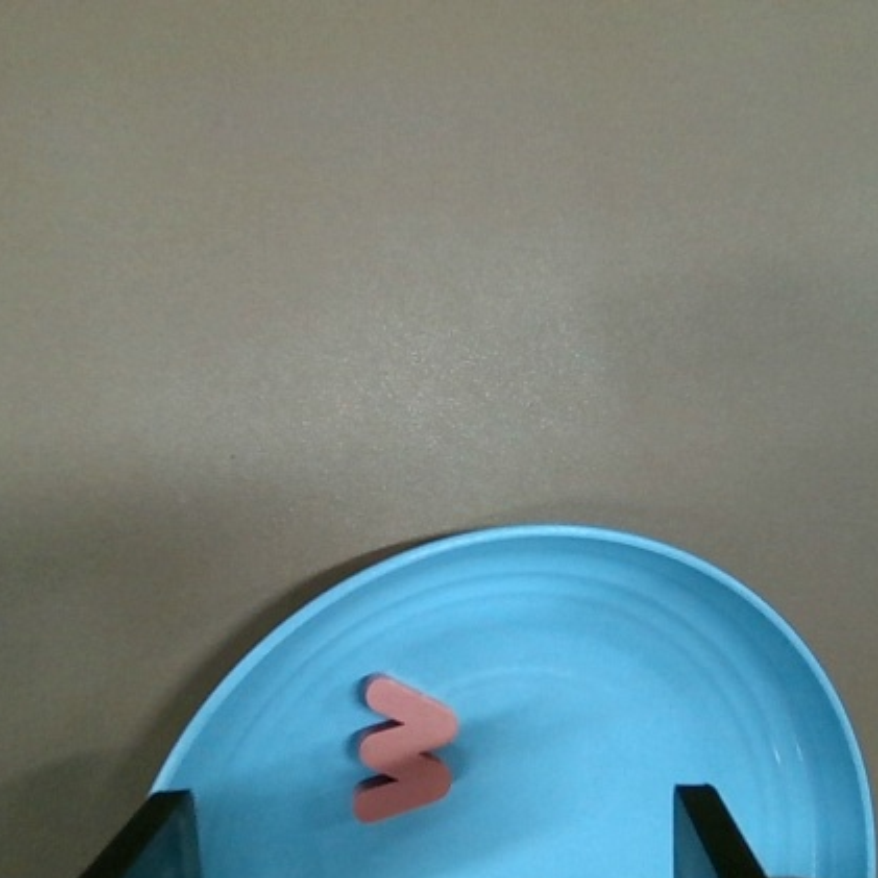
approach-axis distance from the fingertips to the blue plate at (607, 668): 58 millimetres
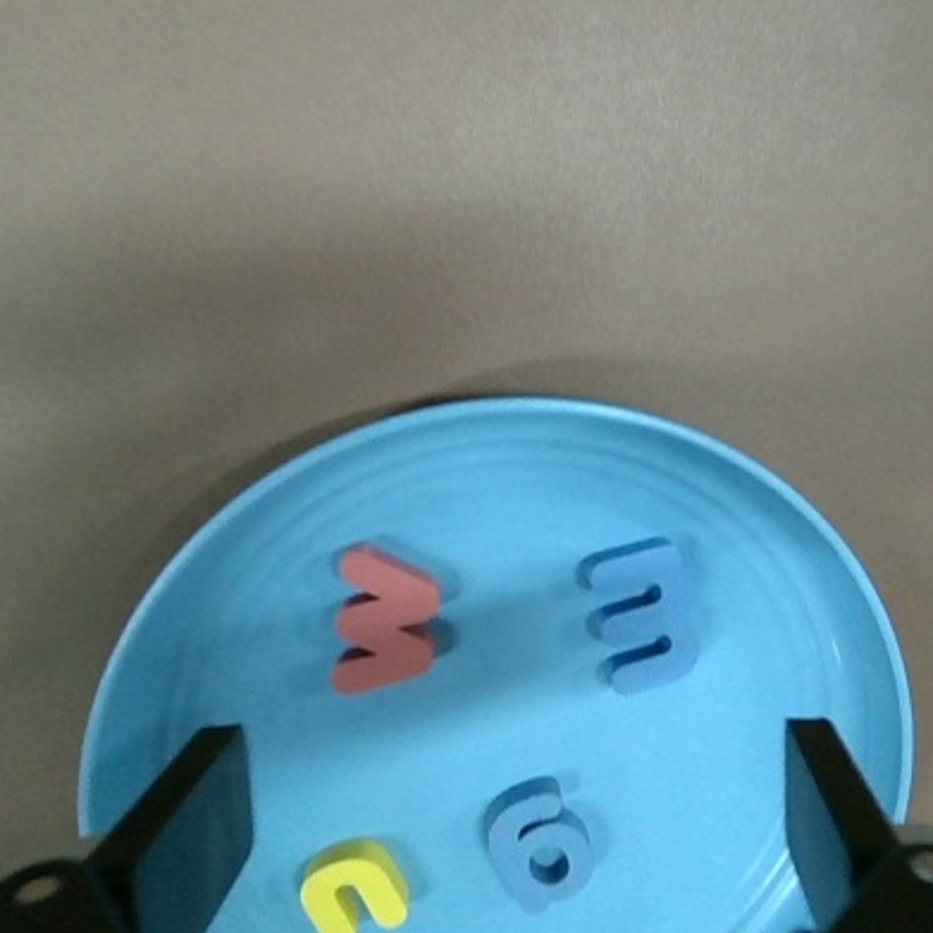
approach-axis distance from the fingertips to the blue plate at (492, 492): 62 millimetres
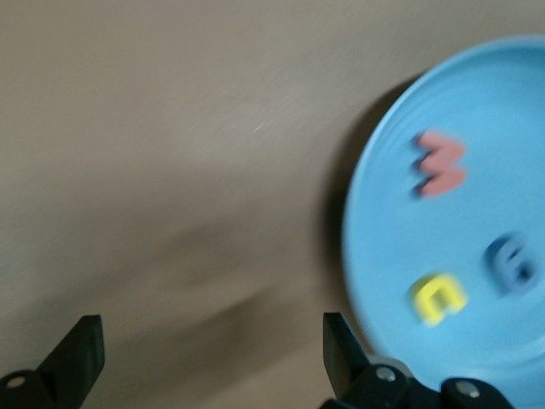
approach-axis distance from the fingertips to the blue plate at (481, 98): 53 millimetres
